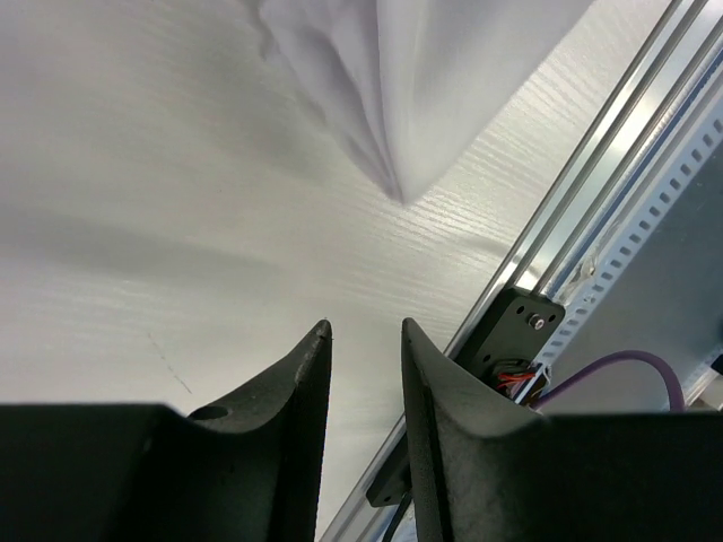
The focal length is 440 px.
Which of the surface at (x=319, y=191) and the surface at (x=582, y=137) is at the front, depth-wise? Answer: surface at (x=319, y=191)
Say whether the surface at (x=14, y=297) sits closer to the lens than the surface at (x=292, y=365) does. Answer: nope
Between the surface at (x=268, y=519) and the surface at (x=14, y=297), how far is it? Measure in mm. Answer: 141
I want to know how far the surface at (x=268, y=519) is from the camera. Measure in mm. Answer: 68
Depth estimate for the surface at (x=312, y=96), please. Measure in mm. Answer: 164
